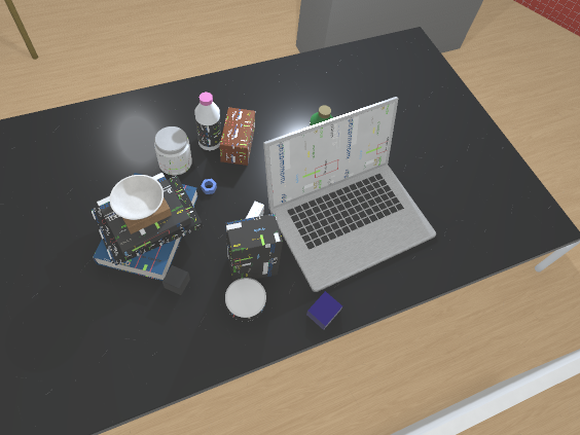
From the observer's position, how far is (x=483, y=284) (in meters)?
1.940

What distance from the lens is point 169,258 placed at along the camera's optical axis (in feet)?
3.416

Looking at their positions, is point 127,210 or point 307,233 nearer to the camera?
point 127,210

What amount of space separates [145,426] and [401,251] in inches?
41.54

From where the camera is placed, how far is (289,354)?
3.260ft

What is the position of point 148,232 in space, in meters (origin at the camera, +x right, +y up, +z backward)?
(-0.293, -0.032, -1.002)

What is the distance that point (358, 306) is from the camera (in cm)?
105.3

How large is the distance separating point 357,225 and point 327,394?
81.1cm

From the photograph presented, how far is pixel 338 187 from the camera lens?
1.181m

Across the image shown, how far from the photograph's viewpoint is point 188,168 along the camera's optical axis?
117.5 cm

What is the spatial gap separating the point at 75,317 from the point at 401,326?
3.978 feet

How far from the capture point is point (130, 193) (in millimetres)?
1003

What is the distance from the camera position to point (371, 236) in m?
1.125

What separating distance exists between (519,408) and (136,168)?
1520 millimetres

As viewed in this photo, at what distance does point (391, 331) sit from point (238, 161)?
97.8cm

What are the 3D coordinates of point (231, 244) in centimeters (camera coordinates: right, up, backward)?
(-11.0, -5.0, -91.4)

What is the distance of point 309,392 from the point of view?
169.2 centimetres

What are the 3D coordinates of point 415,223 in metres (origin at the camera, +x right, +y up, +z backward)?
(0.300, -0.014, -1.150)

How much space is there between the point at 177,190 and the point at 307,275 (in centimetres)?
34.8

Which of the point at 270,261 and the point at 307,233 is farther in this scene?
the point at 307,233
